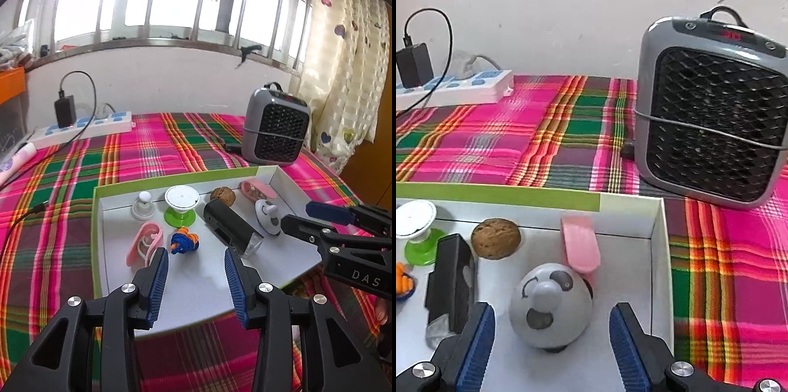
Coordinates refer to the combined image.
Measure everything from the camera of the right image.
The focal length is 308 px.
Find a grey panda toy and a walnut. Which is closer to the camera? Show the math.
Grey panda toy: at (552, 305), depth ~ 14.6 cm
Walnut: at (497, 238), depth ~ 17.6 cm
Depths: 14.6 < 17.6
Closer to the camera: grey panda toy
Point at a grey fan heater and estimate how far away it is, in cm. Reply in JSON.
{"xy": [717, 113], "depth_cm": 16.3}
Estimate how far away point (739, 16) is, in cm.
15.4
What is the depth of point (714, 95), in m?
0.156
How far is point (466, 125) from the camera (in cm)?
33.4
